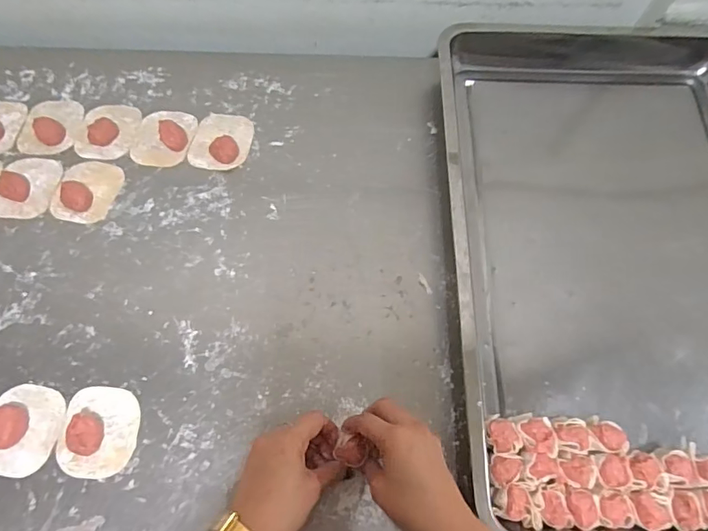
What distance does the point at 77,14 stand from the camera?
61.8 cm

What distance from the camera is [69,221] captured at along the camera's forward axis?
0.538m

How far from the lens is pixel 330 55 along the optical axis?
669mm

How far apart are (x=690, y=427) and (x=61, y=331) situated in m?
0.643

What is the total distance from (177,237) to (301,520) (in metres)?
0.326

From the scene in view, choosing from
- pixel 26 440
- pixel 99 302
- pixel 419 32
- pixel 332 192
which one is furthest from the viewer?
pixel 419 32

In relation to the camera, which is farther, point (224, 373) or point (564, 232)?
point (564, 232)

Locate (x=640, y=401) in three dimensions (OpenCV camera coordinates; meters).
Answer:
(0.285, 0.136, 0.495)

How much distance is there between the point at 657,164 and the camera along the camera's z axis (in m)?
0.665

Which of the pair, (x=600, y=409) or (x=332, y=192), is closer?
(x=600, y=409)

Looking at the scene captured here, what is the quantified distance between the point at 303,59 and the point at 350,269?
0.320m

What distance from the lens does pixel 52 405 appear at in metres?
0.460

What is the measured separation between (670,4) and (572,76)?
0.424 feet

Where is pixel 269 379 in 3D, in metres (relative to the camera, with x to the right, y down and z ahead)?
(-0.087, 0.116, 0.485)

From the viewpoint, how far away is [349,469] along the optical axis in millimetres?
437

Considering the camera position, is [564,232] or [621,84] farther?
[621,84]

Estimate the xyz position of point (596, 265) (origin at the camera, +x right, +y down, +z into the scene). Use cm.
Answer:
(28.2, 0.0, 57.7)

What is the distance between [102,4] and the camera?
611 mm

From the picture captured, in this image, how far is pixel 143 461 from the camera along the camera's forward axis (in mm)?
448

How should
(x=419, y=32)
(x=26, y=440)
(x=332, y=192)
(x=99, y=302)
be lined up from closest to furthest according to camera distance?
(x=26, y=440)
(x=99, y=302)
(x=332, y=192)
(x=419, y=32)

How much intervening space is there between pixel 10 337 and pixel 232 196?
0.280 m

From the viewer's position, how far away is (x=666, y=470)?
0.441m

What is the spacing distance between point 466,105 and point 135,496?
0.584 m
